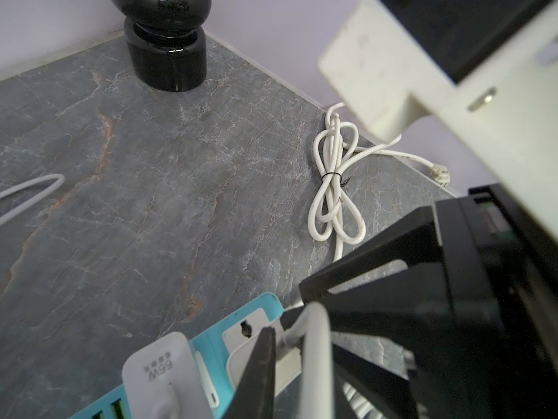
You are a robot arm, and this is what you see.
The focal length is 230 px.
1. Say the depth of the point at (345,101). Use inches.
2.4
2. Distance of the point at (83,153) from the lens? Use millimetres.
238
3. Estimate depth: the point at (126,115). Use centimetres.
27.2
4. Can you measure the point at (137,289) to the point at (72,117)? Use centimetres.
19.6
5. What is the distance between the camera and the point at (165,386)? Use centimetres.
10.5
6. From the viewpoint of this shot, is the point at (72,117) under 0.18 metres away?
no
